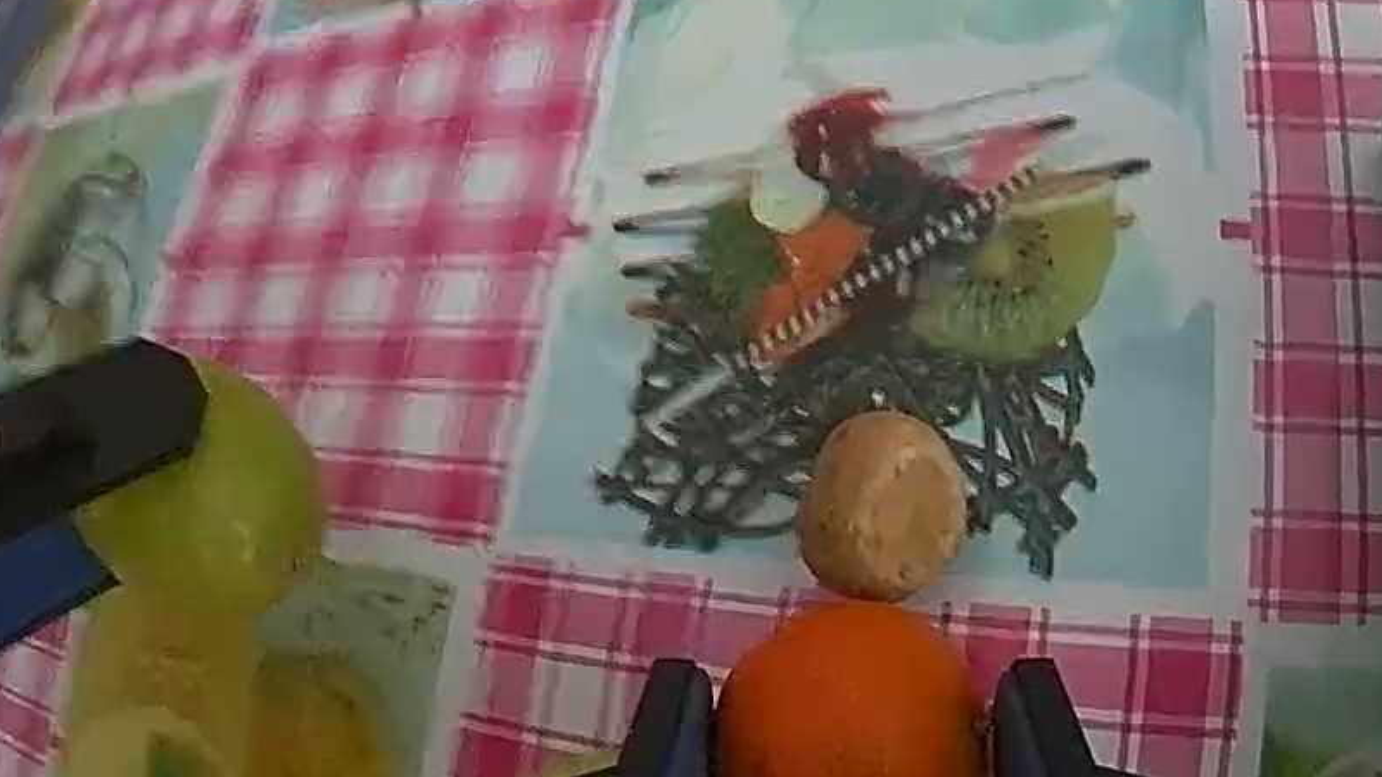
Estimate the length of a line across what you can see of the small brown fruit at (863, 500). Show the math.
Actual size ≈ 2.1 cm
Edges: (810, 485), (962, 530)
Size in the image = √((962 − 810)² + (530 − 485)²) = 159 px
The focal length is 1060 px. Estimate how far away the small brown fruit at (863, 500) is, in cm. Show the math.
Depth = focal length × actual size / size in the image = 1060 × 2.1 / 159 = 14.0 cm
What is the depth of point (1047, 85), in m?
0.18
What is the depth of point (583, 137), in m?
0.20
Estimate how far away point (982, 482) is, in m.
0.16
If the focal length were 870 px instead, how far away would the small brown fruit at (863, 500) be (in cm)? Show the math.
Depth = focal length × actual size / size in the image = 870 × 2.1 / 159 = 11.5 cm
